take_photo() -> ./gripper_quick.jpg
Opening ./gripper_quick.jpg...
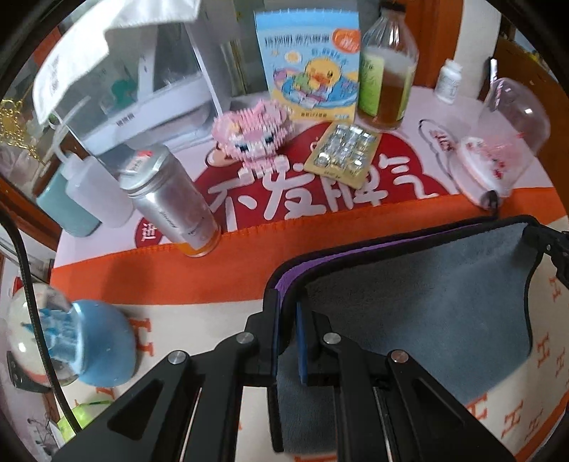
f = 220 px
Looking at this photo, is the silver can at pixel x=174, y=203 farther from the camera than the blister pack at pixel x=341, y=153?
No
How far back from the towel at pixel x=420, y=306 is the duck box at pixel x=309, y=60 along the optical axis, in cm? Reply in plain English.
The front-to-back separation from the towel at pixel x=420, y=306 back to the duck box at pixel x=309, y=60 is 5.0 cm.
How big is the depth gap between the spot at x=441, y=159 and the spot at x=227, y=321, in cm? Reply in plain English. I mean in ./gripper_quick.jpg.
Seen from the camera, the spot at x=441, y=159 lies further off than the spot at x=227, y=321 by about 5.1 cm.
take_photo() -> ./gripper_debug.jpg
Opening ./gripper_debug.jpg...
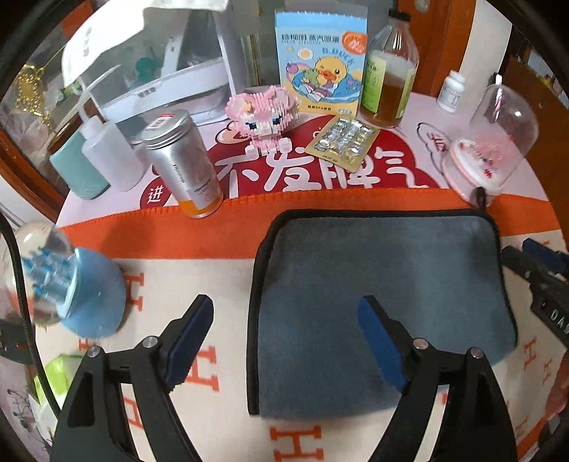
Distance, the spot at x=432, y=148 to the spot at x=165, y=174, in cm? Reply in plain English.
The real-world distance between the spot at x=432, y=148 and the spot at x=165, y=174 is approximately 37.1 cm.
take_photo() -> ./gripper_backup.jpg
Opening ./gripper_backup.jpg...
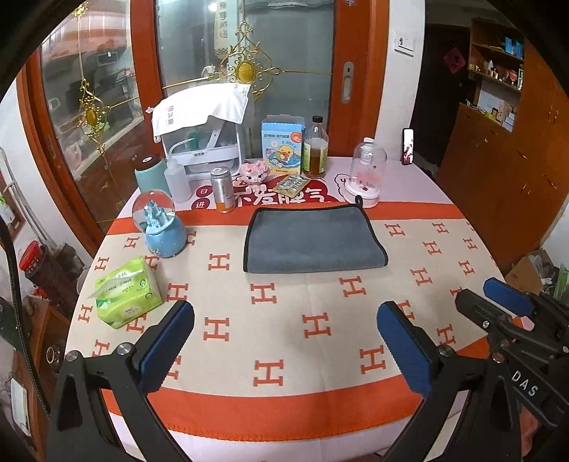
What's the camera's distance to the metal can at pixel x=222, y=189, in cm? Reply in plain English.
From the lens, the metal can at pixel x=222, y=189 is about 50.6 cm away.
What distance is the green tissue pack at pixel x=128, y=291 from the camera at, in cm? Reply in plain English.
Looking through the camera, the green tissue pack at pixel x=128, y=291 is about 32.0 cm away.
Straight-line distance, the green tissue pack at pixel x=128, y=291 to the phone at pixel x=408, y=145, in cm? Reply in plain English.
The Euclidean distance from the green tissue pack at pixel x=128, y=291 to the phone at pixel x=408, y=145 measures 103.1 cm.
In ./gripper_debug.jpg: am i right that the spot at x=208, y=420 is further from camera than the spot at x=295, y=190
No
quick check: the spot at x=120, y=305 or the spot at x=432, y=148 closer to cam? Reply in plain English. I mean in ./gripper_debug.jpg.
Between the spot at x=120, y=305 and the spot at x=432, y=148, the one that comes first in depth is the spot at x=120, y=305.
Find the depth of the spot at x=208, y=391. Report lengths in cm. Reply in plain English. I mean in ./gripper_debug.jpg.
Measured from the camera, the spot at x=208, y=391 is 15.7 cm away.
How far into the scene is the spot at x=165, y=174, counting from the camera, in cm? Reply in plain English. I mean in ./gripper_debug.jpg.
The camera is separated from the spot at x=165, y=174 by 17.4 cm.
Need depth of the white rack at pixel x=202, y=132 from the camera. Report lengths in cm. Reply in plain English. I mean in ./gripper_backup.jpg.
The white rack at pixel x=202, y=132 lies at roughly 57.5 cm from the camera.
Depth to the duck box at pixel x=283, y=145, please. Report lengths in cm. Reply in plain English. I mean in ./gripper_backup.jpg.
The duck box at pixel x=283, y=145 sits 61.4 cm from the camera.
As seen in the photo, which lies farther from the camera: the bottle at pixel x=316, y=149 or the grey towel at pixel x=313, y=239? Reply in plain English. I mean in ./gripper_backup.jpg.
Of the bottle at pixel x=316, y=149 and the grey towel at pixel x=313, y=239, the one farther from the camera is the bottle.
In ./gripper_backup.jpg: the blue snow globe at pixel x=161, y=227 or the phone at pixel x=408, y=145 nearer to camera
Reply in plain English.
Looking at the blue snow globe at pixel x=161, y=227 and the phone at pixel x=408, y=145, what sits nearer the lens is the blue snow globe.
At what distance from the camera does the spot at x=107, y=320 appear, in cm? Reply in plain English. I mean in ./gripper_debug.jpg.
Looking through the camera, the spot at x=107, y=320 is about 16.1 cm away.
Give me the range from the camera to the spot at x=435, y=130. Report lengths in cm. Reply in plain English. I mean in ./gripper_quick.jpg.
The z-distance from the camera to the spot at x=435, y=130 is 26.5 cm.
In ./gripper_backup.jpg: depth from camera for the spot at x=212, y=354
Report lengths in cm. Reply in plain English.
The spot at x=212, y=354 is at a depth of 31.4 cm.
